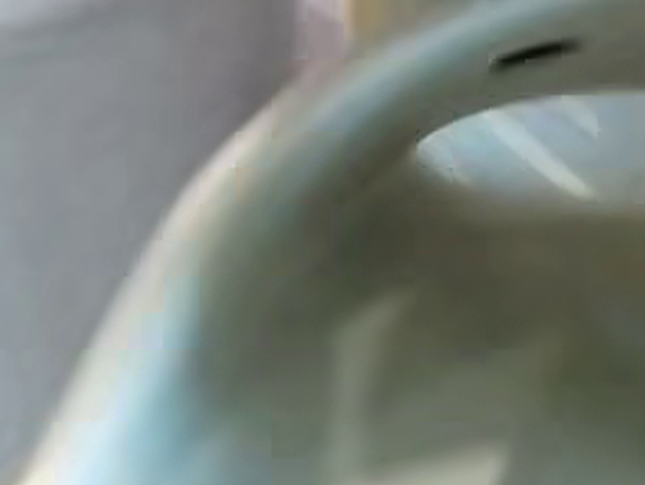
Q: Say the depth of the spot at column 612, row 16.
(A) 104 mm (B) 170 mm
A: (A) 104 mm
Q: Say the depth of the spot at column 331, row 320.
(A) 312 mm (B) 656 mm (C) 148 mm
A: (C) 148 mm
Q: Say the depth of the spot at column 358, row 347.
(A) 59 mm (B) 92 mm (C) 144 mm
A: (C) 144 mm
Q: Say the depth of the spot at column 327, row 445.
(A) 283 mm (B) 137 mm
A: (B) 137 mm
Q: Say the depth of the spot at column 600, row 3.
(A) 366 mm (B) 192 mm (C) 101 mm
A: (C) 101 mm
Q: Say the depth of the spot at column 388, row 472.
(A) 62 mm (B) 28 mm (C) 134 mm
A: (C) 134 mm
